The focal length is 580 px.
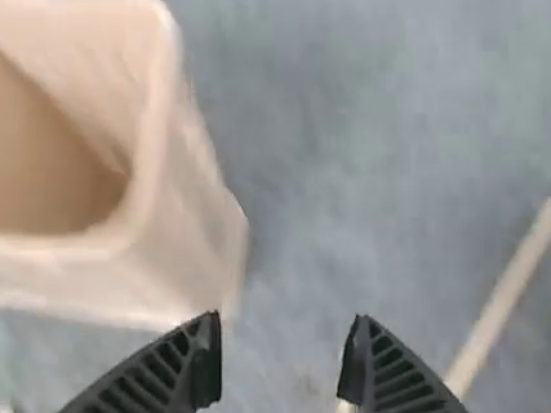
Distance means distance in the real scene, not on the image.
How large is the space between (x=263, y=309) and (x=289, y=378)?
37mm

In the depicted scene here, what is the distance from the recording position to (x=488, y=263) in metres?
0.294

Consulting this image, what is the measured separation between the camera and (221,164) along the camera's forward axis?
325mm

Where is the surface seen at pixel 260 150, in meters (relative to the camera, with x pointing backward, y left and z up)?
(-0.325, 0.009, 0.031)

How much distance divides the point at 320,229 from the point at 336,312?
4.5 centimetres

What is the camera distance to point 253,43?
34.7 cm

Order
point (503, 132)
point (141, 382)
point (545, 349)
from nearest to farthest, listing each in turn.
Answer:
point (141, 382) → point (545, 349) → point (503, 132)

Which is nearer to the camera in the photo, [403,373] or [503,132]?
[403,373]

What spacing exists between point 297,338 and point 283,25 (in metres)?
0.182

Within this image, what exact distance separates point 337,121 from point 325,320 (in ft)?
0.362

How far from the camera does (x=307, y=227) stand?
12.15 inches

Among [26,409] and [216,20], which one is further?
[216,20]

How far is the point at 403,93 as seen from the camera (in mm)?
327

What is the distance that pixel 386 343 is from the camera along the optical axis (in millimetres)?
118

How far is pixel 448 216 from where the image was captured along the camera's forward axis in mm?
303

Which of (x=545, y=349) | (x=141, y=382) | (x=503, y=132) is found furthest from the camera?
(x=503, y=132)

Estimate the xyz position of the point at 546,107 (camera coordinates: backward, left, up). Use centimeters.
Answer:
(-31.7, -14.4, 5.2)

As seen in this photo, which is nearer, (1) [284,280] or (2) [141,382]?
(2) [141,382]

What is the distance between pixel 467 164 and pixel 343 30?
0.347 feet

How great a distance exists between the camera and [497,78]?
324 mm

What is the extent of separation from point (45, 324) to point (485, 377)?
0.235 metres

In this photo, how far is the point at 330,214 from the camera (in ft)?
1.016

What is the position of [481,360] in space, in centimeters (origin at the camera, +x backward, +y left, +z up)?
(-27.7, -9.9, -7.4)
